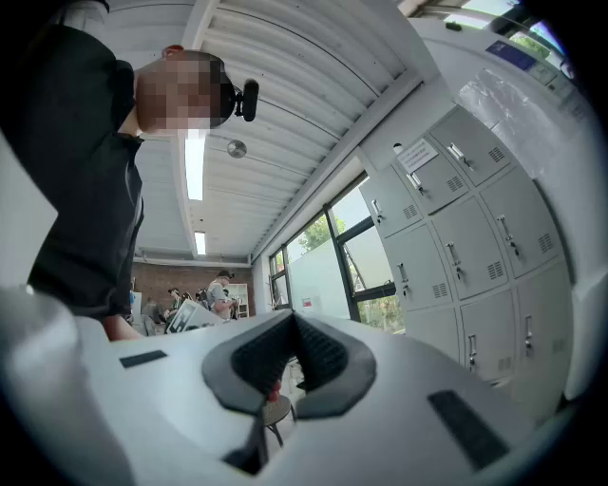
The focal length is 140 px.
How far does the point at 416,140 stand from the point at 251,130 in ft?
5.248

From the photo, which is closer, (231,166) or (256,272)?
(231,166)

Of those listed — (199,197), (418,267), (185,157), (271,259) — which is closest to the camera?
(418,267)

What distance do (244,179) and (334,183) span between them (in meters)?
1.347

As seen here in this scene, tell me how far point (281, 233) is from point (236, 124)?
224.4cm

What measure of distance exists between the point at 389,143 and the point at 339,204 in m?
1.149

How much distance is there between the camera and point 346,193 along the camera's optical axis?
2.072m

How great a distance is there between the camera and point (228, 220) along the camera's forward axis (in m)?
2.869

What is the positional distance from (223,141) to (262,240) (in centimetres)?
276.4

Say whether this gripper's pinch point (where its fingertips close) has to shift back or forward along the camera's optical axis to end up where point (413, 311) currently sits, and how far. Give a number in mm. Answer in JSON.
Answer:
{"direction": "forward", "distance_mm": 513}

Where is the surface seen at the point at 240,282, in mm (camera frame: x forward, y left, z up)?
(4493, 1899, -1328)

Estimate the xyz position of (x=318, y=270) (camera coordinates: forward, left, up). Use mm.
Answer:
(2510, -360, -493)

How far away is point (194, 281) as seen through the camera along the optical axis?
3800 millimetres

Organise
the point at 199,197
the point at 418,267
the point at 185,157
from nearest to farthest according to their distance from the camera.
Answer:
the point at 418,267 < the point at 185,157 < the point at 199,197

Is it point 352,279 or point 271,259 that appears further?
point 271,259

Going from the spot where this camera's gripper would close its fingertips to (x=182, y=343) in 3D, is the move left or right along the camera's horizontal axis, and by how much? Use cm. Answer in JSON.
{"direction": "left", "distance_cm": 4.9}

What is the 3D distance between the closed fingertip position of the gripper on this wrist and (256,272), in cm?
474.7

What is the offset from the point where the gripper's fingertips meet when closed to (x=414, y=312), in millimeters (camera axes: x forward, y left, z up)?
(508, -641, -332)

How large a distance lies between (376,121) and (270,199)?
2006mm

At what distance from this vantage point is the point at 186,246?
133.33 inches

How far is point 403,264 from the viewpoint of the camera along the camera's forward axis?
2.338ft

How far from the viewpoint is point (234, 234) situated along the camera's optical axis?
344.9 cm

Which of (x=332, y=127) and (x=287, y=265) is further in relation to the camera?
(x=287, y=265)

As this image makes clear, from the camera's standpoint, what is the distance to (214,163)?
1.631 m

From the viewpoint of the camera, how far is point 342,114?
1311 millimetres

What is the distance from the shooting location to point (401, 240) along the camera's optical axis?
735mm

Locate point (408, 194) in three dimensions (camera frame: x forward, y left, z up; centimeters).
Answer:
(70.1, -64.8, 28.3)
